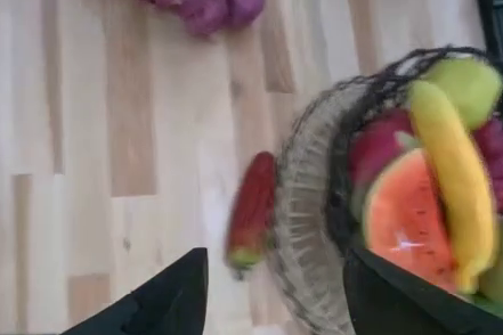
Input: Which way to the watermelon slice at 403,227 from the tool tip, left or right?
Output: Should be right.
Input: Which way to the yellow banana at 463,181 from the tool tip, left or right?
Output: Should be right.
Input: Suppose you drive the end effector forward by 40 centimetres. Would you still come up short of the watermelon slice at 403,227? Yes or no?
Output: no
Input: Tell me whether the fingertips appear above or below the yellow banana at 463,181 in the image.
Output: The fingertips appear below the yellow banana at 463,181 in the image.
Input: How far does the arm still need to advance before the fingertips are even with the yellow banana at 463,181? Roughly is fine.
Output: Around 8 inches forward.
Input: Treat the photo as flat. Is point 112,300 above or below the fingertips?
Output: Point 112,300 appears below the fingertips in the photo.
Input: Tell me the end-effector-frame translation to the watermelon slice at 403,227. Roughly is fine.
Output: It's 5 inches right, 3 inches down and 8 inches forward.
